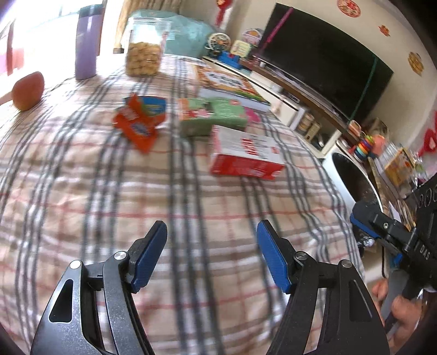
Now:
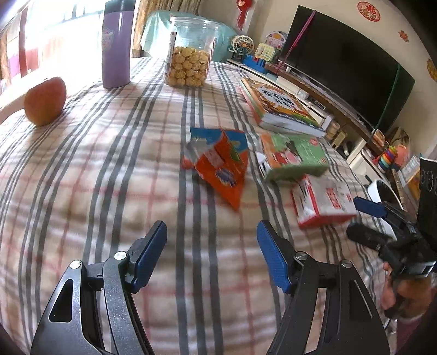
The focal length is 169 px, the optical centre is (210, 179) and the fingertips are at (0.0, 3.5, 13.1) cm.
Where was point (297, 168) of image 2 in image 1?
[207, 121]
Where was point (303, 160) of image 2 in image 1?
[216, 115]
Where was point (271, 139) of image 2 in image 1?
[188, 101]
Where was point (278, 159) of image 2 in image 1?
[189, 114]
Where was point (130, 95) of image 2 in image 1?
[93, 84]
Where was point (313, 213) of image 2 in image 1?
[216, 153]
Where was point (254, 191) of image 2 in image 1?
[167, 141]
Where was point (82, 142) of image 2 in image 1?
[50, 117]
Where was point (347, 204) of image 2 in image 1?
[270, 155]
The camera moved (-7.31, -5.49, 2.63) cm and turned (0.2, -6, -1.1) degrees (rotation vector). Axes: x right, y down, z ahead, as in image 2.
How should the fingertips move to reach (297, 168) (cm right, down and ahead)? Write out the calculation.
Same point in image 1: (207, 121)
Lens distortion: too large to triangulate
Depth ≈ 16.2 cm
Right of the camera ≈ 9.3 cm
Down from the camera ≈ -1.2 cm
Offset = (right, down, depth) - fingertips = (9.3, -1.2, 16.2) - (0.0, 3.5, 13.1) = (9.3, -4.7, 3.1) cm
Between the fingers? no
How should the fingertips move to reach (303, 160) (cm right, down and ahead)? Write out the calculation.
Same point in image 1: (216, 115)
Lens distortion: too large to triangulate
Depth ≈ 16.4 cm
Right of the camera ≈ 10.2 cm
Down from the camera ≈ -2.1 cm
Offset = (right, down, depth) - fingertips = (10.2, -2.1, 16.4) - (0.0, 3.5, 13.1) = (10.2, -5.6, 3.3) cm
Between the fingers? no
